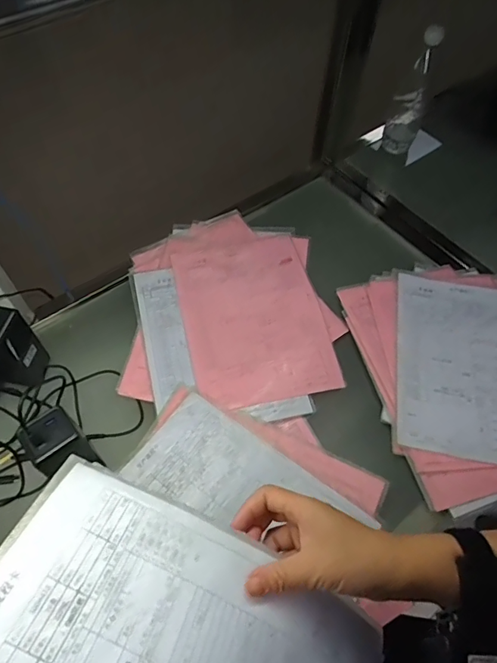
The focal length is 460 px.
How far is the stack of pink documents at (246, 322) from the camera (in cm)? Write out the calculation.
Opposite edges: (118, 384), (344, 382)
Actual size ≈ 36.2 cm
Size in pixels = √((344 − 118)² + (384 − 382)²) = 226 px
Distance from the camera = focal length × actual size / size in pixels = 460 × 36.2 / 226 = 73.7 cm
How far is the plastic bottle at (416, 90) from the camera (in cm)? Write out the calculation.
Opposite edges: (435, 24), (392, 156)
Actual size ≈ 25.9 cm
Size in pixels = √((435 − 392)² + (156 − 24)²) = 139 px
Distance from the camera = focal length × actual size / size in pixels = 460 × 25.9 / 139 = 85.7 cm
